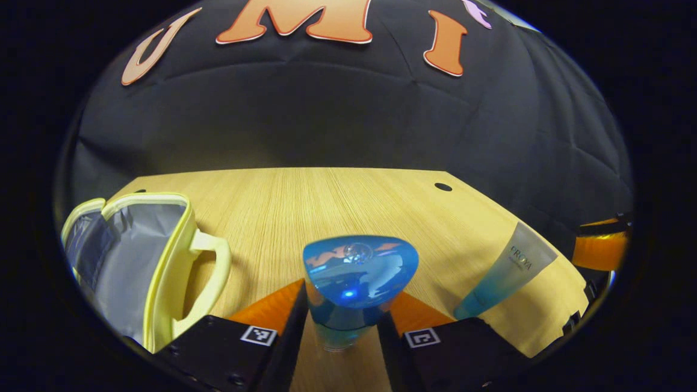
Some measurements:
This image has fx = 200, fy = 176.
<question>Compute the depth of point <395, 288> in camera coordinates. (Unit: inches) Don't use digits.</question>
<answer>Three inches</answer>
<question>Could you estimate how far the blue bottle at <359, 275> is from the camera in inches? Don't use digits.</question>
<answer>Three inches</answer>
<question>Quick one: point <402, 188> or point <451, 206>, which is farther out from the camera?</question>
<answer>Point <402, 188></answer>
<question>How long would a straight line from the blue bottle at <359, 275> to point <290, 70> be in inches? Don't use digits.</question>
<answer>Eighteen inches</answer>
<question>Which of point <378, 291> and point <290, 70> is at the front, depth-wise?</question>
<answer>Point <378, 291></answer>
